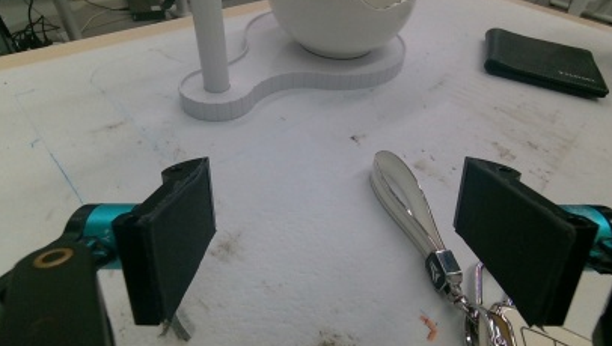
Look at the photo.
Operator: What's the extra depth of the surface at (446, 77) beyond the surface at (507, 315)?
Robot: roughly 18.2cm
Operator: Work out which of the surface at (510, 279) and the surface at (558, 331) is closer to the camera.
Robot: the surface at (510, 279)
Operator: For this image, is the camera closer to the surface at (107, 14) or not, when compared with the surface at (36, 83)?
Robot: nope
